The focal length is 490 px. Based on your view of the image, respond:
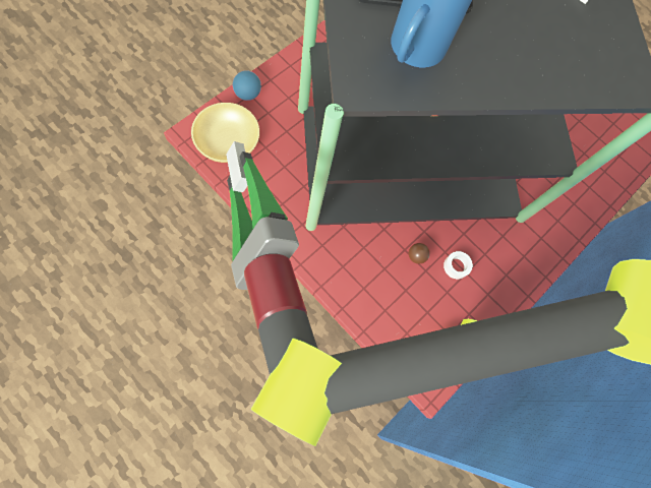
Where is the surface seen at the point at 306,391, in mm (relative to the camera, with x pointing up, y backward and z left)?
(-121, -400, 15)

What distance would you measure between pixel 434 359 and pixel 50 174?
1726 millimetres

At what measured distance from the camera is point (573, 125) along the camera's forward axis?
1.06 metres

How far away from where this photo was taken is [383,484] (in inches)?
59.87

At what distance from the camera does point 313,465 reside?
151.8 centimetres

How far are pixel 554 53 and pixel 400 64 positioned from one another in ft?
0.67

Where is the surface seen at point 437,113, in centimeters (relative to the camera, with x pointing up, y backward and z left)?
(15.6, -58.3, -13.4)

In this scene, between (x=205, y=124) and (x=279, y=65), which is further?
(x=279, y=65)

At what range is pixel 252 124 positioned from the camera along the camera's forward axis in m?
0.96

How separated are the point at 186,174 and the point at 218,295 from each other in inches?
18.36

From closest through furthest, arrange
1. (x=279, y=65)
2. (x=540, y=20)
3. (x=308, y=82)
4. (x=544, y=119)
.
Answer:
(x=540, y=20), (x=544, y=119), (x=308, y=82), (x=279, y=65)

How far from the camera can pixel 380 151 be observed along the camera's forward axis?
76.7cm

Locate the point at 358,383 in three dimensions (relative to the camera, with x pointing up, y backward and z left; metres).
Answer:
(-0.116, -0.405, -0.027)

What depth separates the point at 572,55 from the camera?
622 millimetres

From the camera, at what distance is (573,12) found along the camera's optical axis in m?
0.64

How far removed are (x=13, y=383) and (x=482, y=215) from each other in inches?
57.79

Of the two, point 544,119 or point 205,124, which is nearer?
point 544,119

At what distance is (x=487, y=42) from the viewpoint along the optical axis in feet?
2.02

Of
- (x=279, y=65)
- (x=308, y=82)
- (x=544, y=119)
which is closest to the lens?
(x=544, y=119)

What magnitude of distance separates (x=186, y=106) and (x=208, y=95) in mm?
94

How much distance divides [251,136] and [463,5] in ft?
1.77

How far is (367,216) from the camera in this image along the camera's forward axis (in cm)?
93.5
